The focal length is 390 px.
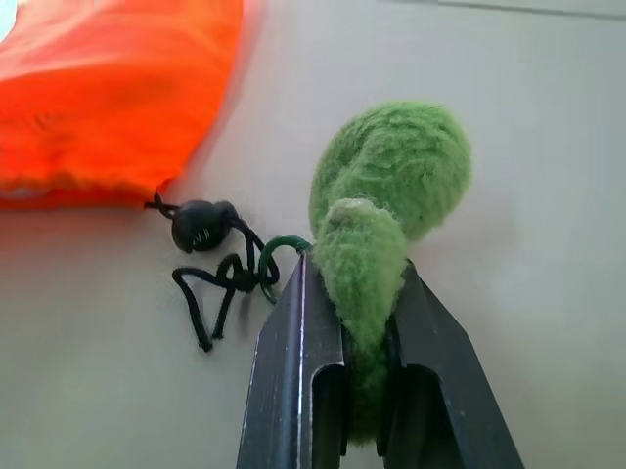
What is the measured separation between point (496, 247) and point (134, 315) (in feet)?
0.364

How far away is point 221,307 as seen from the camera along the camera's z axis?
0.388 feet

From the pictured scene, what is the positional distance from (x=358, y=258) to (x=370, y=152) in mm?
32

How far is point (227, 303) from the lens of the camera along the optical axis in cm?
11.9

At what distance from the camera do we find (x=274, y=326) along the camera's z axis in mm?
66

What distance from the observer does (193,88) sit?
0.562 feet

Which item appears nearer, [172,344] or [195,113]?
[172,344]

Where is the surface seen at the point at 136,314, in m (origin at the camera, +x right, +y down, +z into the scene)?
(-0.054, 0.025, 0.121)

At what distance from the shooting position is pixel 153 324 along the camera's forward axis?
0.118 metres

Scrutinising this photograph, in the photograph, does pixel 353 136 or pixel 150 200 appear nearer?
pixel 353 136

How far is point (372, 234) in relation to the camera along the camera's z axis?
0.068m

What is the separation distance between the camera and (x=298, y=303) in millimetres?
68

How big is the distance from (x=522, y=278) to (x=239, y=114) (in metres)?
0.133

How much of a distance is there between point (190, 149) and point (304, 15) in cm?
12.3

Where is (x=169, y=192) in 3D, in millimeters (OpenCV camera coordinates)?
(-55, -16, 152)

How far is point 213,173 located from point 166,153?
21 mm

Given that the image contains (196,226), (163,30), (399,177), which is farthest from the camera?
(163,30)

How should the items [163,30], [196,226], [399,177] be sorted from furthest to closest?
[163,30], [196,226], [399,177]

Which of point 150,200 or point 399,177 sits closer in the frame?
point 399,177

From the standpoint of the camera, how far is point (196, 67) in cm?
17.5

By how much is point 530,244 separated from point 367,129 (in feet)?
0.197

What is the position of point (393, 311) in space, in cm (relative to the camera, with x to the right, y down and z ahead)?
(1.4, 1.3, 6.5)

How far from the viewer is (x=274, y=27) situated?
22.3cm
